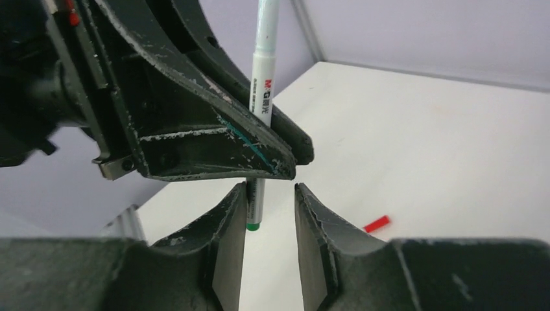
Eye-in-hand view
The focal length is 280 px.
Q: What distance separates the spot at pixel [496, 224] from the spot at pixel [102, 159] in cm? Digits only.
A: 43.5
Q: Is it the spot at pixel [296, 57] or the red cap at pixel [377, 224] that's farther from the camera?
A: spot at pixel [296, 57]
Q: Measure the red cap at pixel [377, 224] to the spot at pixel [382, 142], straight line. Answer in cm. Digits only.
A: 18.4
